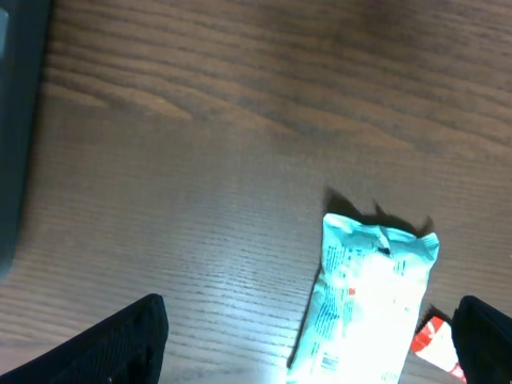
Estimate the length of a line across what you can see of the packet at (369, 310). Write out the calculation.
Actual span: about 7.4 cm
Opposite edges: (312, 297), (416, 321)
Apparent span = sqrt((416 - 312)^2 + (321 - 297)^2) = 107 px
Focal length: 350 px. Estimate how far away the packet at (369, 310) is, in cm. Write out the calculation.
Depth = focal length * actual span / apparent span = 350 * 7.4 / 107 = 24.2 cm
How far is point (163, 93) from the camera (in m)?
0.246
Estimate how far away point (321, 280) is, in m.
0.246
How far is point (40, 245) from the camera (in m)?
0.254
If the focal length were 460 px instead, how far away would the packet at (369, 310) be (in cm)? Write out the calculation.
Depth = focal length * actual span / apparent span = 460 * 7.4 / 107 = 31.8 cm
